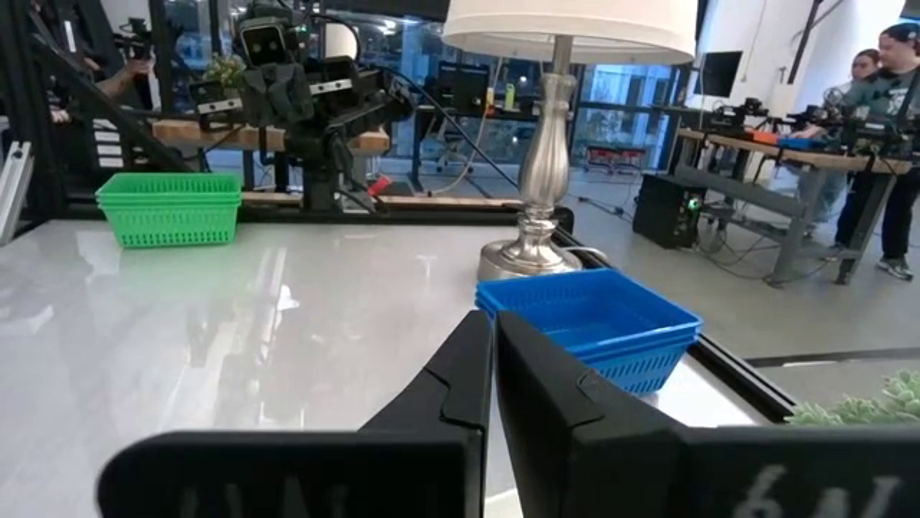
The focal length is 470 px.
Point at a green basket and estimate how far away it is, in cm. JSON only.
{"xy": [170, 209], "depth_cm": 58.0}
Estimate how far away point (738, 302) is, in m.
2.792
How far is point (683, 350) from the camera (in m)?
0.373
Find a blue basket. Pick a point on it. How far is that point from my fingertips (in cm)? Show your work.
Where the fingertips would meet: at (504, 340), depth ≈ 10.9 cm
Blue basket: at (605, 317), depth ≈ 45.6 cm
Ahead = object depth − fingertip depth = 45.6 − 10.9 = 34.7 cm
Right of the fingertips ≈ 13.2 cm
Down from the fingertips ≈ 3.7 cm
Distance = √(ahead² + right² + down²) = √(34.7² + 13.2² + 3.7²) = 37.3 cm
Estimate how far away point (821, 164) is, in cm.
271.2
